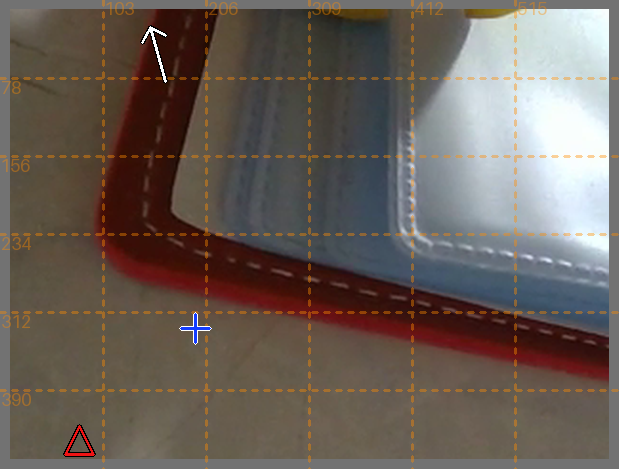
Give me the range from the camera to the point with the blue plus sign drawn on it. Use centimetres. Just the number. 7.2
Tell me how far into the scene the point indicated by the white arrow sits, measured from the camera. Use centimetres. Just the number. 8.4
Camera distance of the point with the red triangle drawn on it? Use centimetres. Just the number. 6.5
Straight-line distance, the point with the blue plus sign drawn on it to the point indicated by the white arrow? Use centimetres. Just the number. 3.4
